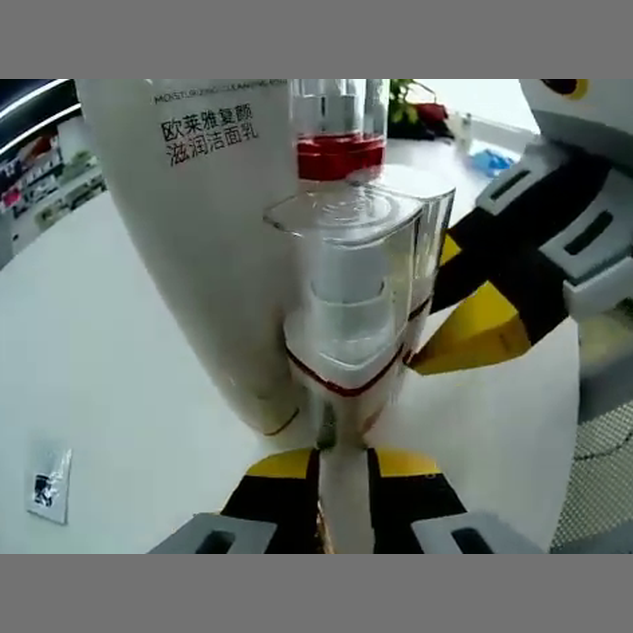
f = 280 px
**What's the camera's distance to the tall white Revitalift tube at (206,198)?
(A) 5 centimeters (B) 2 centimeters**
A

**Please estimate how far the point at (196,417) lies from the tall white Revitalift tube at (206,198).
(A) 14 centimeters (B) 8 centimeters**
A

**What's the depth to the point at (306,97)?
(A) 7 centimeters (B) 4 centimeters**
A

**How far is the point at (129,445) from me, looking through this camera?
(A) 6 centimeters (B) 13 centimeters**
B

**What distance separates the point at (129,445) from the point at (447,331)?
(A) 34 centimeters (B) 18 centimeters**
B

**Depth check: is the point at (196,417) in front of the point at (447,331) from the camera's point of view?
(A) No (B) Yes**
A

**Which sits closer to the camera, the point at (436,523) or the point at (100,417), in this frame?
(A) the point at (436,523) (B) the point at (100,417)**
A

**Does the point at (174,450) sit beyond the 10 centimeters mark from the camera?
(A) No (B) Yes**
B

